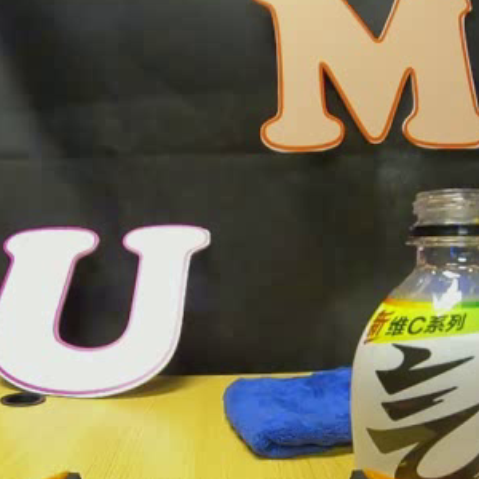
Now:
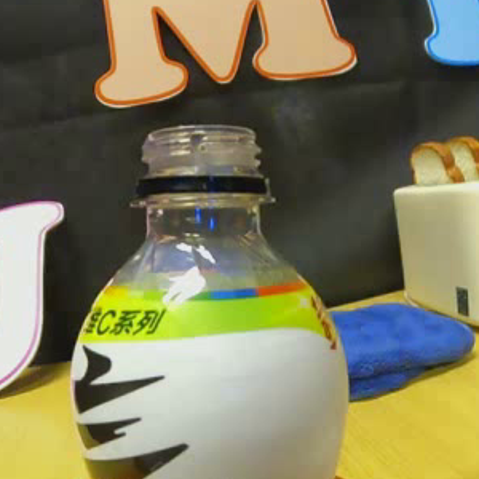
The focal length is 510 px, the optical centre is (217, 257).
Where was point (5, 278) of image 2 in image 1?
[147, 290]
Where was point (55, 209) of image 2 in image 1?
[202, 235]
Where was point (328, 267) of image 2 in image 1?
hidden
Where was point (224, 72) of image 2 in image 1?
[376, 133]
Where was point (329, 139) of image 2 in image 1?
hidden
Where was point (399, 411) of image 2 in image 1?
out of view
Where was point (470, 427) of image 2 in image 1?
out of view
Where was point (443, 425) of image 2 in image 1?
out of view
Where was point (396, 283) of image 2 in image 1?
out of view
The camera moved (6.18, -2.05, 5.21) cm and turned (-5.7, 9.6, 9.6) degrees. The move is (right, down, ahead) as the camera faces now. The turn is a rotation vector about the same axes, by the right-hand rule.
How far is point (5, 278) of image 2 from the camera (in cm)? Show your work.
Same point in image 1: (147, 290)
Lens distortion: too large to triangulate
Estimated depth ≈ 57.4 cm
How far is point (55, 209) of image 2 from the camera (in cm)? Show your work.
Same point in image 1: (202, 235)
Lens distortion: too large to triangulate
Estimated depth ≈ 62.1 cm
